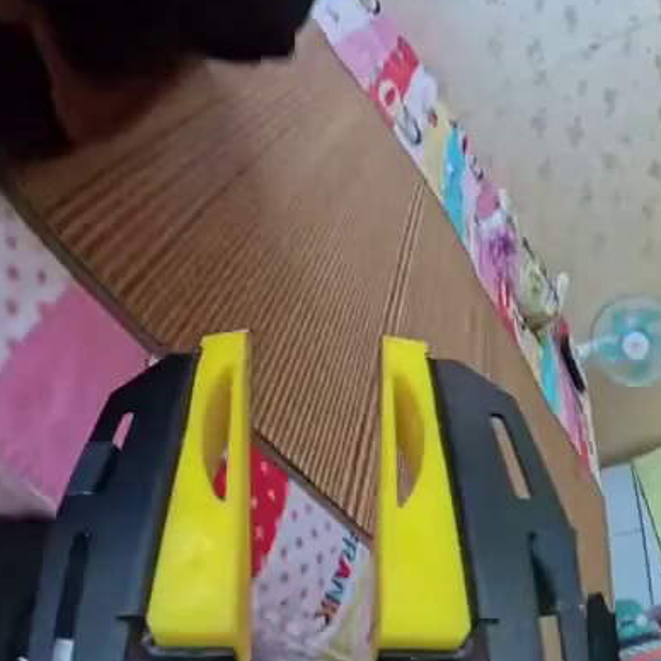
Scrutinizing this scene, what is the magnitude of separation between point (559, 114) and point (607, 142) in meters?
0.197

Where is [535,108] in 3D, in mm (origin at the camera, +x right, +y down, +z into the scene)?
(691, -751, 1445)

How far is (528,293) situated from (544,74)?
0.740 meters

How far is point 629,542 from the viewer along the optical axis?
1952 mm

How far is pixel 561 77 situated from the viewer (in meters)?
1.357

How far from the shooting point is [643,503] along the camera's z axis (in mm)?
2042

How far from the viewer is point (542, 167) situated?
1.568 meters

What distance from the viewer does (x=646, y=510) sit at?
2007mm

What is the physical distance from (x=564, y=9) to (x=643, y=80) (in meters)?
0.349

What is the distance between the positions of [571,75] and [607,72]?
0.124 m

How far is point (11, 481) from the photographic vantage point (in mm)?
225

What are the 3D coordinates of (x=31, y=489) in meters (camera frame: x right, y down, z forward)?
(-0.168, 0.088, 0.230)

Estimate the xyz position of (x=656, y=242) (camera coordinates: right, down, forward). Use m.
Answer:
(1.260, -0.348, 1.601)

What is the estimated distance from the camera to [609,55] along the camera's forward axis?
1.259 meters

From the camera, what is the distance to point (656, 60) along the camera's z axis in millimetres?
1210

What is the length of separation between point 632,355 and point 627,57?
1052mm

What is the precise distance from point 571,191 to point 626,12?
66.0 centimetres

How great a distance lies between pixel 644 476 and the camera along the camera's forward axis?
212.7cm
